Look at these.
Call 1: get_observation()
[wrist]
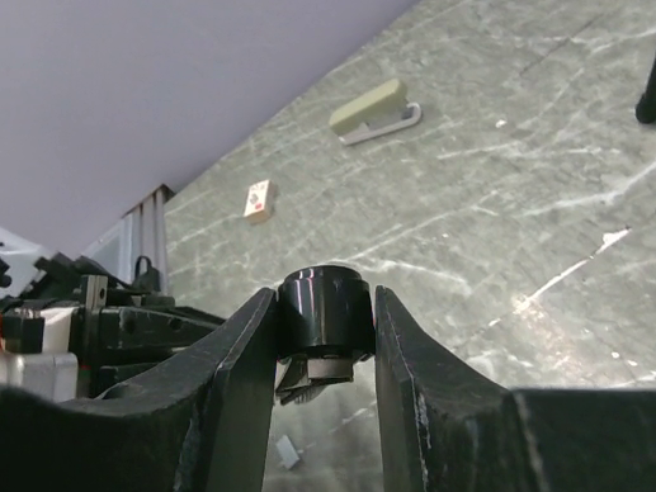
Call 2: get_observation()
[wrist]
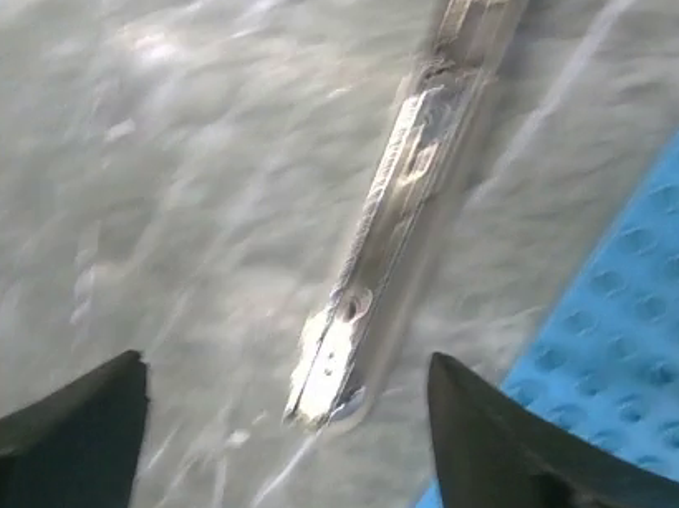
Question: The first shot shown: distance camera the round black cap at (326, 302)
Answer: About 137 mm.

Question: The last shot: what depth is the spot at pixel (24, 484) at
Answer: About 82 mm.

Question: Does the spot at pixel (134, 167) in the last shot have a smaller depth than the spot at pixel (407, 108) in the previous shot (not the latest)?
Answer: Yes.

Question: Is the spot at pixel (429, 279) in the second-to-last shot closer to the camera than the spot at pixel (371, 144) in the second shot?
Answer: No.

